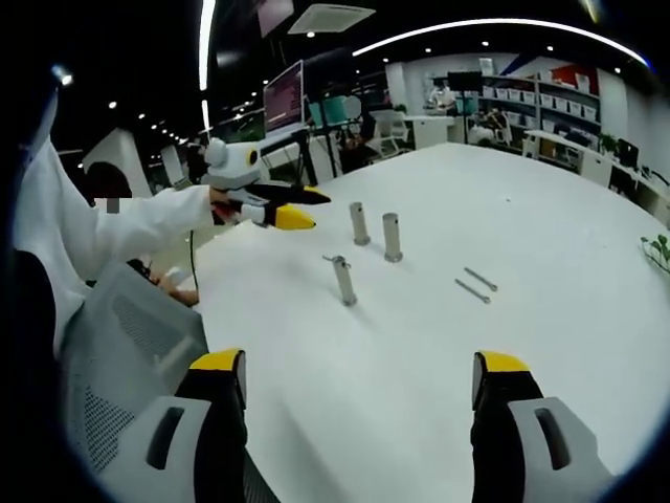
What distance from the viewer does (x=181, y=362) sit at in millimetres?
205

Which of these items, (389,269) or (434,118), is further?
(434,118)

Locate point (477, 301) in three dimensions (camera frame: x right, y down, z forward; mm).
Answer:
(144, 50, 215)

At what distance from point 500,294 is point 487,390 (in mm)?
159

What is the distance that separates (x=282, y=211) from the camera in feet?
0.774

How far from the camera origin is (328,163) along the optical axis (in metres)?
2.033

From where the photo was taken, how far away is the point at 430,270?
271mm

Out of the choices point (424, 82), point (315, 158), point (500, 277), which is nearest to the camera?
point (500, 277)

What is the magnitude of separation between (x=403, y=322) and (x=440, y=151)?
2.749ft

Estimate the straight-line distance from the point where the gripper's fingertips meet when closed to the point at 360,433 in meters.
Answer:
0.080

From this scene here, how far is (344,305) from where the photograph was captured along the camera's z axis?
0.254 meters

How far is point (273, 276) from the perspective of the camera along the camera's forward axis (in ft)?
1.069

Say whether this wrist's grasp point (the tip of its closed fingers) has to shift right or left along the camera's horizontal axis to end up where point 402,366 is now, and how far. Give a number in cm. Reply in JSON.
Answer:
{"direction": "right", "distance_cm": 4.4}

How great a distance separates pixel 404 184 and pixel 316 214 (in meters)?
0.233

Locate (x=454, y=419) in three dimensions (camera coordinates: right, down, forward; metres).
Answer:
(0.085, 0.131, 0.126)

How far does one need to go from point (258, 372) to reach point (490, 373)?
0.210 meters

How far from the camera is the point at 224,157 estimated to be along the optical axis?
24.9cm

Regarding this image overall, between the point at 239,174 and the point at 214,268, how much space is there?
213mm

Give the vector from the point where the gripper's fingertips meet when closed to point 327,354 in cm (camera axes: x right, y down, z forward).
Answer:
(-2.6, 3.6, 7.9)

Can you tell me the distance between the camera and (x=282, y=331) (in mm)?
237

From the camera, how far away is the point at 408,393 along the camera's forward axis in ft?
0.514

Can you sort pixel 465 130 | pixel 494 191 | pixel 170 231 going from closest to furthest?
pixel 170 231, pixel 494 191, pixel 465 130

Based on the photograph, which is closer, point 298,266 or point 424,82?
point 298,266

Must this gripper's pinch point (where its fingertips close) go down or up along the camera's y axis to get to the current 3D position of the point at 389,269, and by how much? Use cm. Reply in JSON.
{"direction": "up", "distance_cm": 4.4}

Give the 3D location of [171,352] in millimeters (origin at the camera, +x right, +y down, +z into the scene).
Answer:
(-233, 126, 199)

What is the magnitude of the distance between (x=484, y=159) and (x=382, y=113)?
2359 millimetres

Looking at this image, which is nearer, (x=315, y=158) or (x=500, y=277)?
(x=500, y=277)
